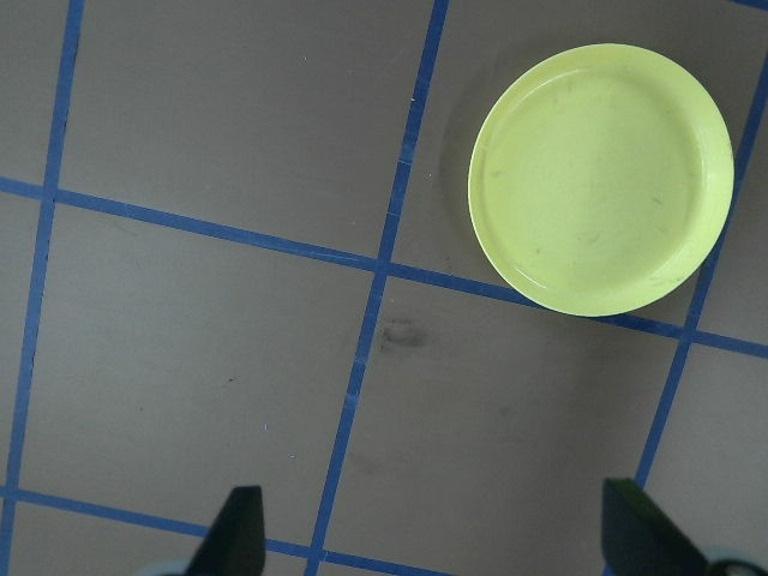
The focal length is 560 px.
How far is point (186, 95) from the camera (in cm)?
38.7
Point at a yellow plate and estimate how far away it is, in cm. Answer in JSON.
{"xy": [601, 168], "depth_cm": 39.7}
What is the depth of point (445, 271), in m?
0.411
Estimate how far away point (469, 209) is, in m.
0.388
